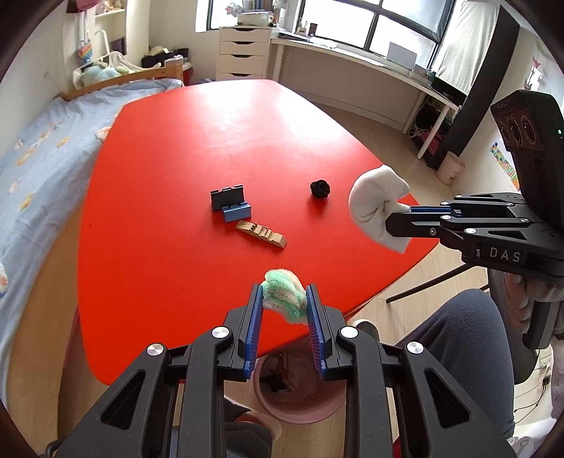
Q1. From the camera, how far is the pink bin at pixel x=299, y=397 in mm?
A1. 485

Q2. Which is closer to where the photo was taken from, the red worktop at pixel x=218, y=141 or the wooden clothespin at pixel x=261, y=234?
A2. wooden clothespin

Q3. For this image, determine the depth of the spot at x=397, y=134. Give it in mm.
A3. 1720

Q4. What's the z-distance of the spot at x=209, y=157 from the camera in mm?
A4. 312

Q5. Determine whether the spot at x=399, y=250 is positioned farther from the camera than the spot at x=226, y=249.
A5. no

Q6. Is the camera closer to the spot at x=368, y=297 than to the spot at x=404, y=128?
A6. yes

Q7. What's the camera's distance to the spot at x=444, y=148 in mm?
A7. 1277

